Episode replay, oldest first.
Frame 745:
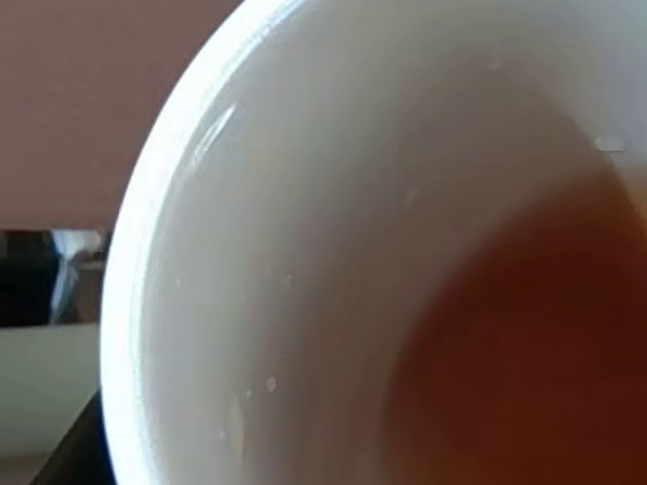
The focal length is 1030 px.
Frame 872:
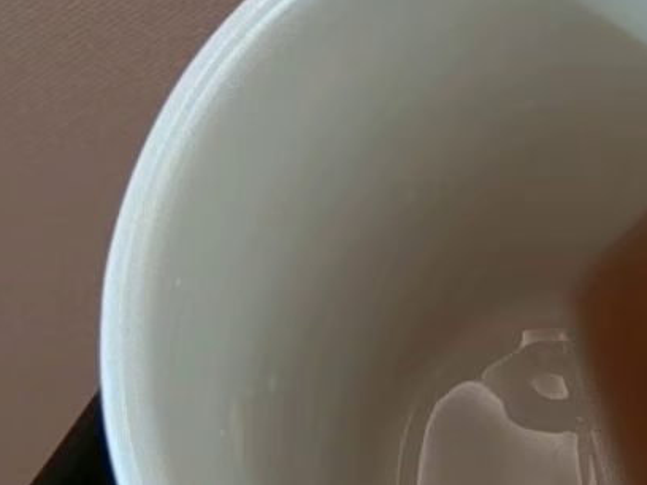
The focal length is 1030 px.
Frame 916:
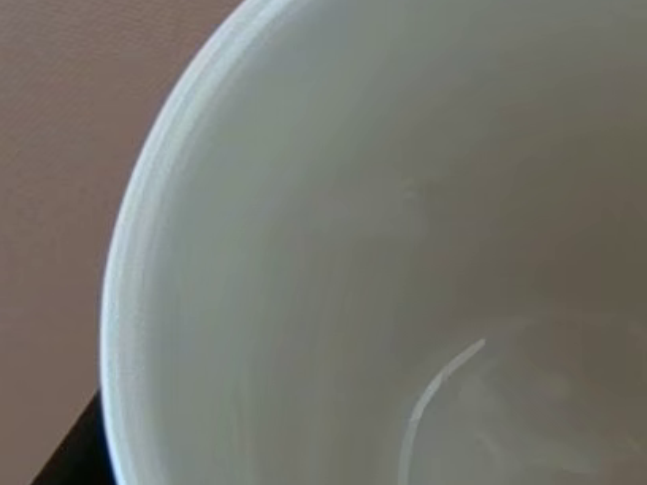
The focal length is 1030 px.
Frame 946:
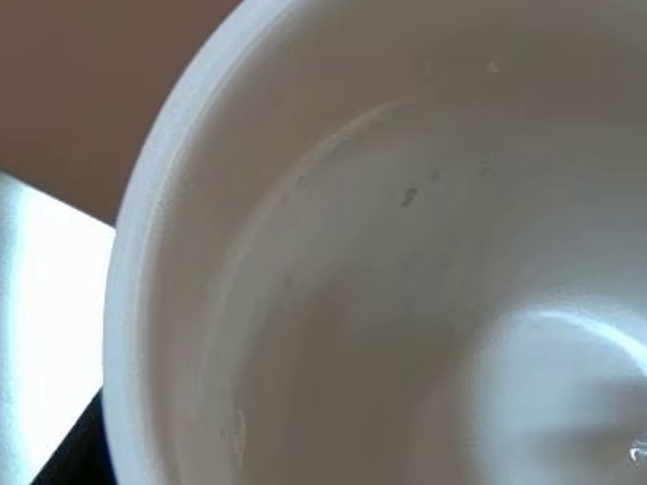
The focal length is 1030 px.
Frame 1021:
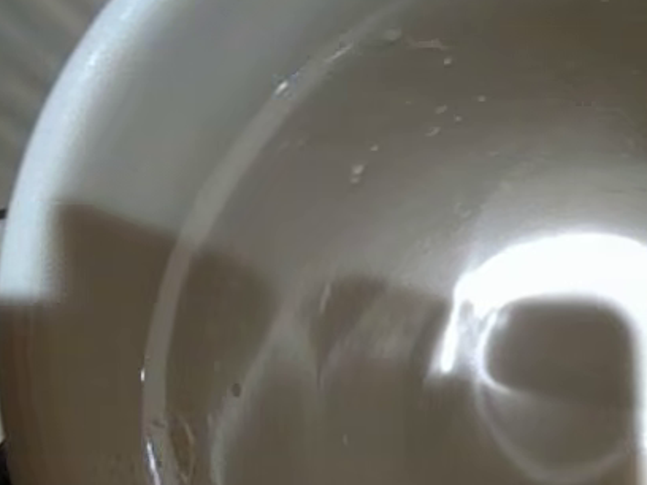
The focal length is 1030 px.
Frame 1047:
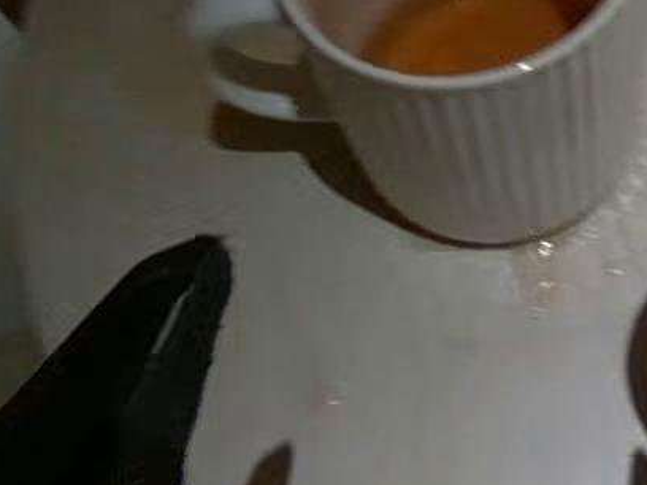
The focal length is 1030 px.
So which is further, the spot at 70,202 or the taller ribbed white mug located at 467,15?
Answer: the spot at 70,202
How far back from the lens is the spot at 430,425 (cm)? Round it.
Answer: around 31 cm
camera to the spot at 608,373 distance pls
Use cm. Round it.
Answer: around 30 cm
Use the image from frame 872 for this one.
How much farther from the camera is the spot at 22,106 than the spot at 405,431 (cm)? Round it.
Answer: around 19 cm
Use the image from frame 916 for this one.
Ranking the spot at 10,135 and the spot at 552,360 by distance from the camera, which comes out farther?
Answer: the spot at 10,135
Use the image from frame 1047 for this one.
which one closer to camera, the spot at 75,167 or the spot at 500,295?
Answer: the spot at 500,295
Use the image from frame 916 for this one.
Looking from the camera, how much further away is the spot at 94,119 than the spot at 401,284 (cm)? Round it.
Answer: around 20 cm
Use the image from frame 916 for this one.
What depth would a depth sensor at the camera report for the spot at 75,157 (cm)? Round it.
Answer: around 33 cm
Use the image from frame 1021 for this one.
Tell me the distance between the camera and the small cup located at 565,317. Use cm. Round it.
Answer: around 13 cm
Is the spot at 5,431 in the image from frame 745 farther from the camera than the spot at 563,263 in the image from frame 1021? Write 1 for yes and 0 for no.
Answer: 1
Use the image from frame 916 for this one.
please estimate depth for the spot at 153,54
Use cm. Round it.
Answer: around 31 cm
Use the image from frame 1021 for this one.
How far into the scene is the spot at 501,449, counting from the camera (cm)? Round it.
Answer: around 13 cm
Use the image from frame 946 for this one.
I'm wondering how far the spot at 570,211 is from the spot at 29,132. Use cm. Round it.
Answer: around 37 cm
